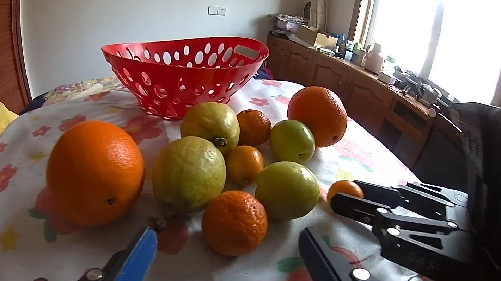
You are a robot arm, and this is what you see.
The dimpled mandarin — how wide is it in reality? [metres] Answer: ~0.043 metres
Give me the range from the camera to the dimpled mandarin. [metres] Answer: ~0.129 metres
